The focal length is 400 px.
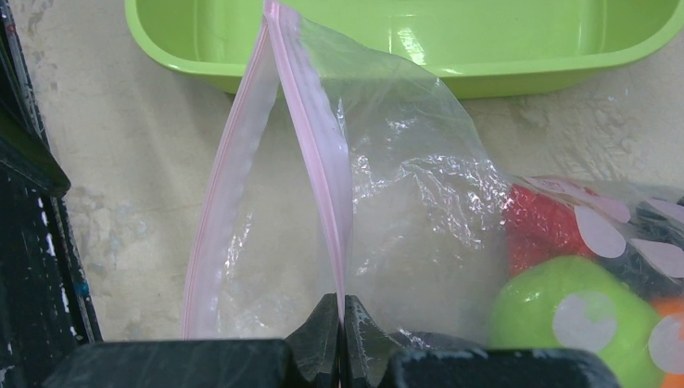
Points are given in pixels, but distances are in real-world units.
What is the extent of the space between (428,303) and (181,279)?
0.18 metres

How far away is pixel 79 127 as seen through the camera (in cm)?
33.7

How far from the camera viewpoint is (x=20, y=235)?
0.32 meters

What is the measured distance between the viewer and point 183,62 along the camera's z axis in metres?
0.25

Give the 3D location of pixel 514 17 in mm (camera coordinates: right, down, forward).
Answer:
(137, -140, 317)

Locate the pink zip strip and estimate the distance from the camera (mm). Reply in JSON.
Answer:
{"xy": [313, 131], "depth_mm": 125}

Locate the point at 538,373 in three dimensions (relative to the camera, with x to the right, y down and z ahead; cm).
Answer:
(1.6, 1.5, 3.2)

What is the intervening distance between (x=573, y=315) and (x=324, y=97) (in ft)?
0.44

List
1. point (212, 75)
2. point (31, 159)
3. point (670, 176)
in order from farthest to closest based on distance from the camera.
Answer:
point (670, 176), point (212, 75), point (31, 159)

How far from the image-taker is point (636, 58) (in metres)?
0.22

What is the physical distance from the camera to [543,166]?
0.29m

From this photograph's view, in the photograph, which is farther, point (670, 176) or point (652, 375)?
point (670, 176)

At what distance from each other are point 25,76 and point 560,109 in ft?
1.47

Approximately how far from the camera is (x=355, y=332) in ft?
0.33

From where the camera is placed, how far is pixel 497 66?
227mm

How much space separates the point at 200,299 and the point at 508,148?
0.23m

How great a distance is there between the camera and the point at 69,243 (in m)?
0.31

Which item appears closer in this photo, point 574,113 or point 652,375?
point 652,375
